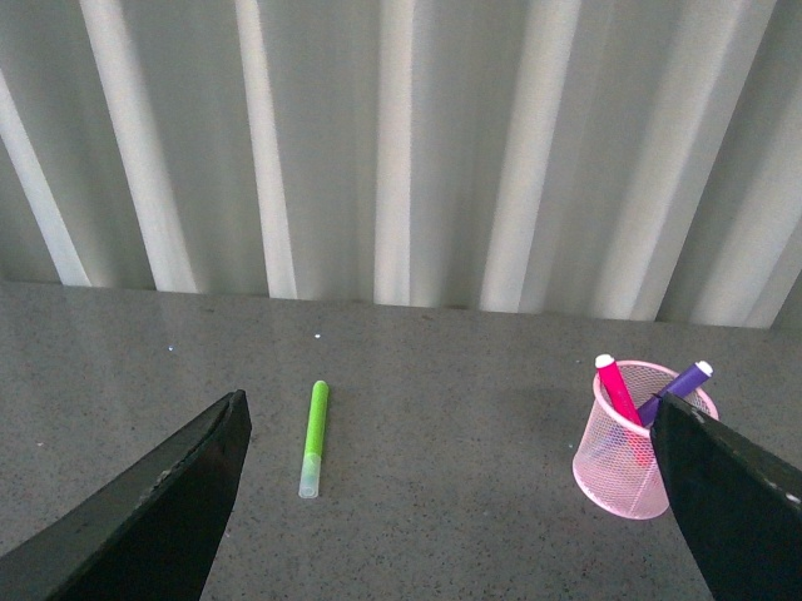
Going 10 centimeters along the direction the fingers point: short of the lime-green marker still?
Yes
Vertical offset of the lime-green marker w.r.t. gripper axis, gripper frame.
Down 25.8 centimeters
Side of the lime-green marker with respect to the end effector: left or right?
Left
